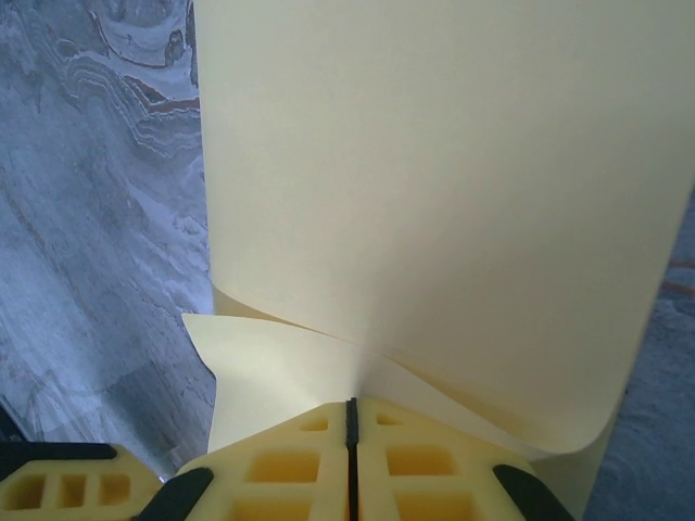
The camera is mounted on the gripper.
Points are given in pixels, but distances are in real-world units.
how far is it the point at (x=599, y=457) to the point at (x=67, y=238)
20.4 centimeters
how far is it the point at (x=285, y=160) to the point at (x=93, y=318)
14.6 centimeters
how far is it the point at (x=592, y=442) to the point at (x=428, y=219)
4.3 centimeters
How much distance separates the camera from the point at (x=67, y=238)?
18.4 centimeters
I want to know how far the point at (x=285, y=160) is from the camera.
9.1 centimeters
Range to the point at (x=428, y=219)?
7.3 centimeters
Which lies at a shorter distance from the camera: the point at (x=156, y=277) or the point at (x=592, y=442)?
The point at (x=592, y=442)
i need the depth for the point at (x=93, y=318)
18.7 centimeters
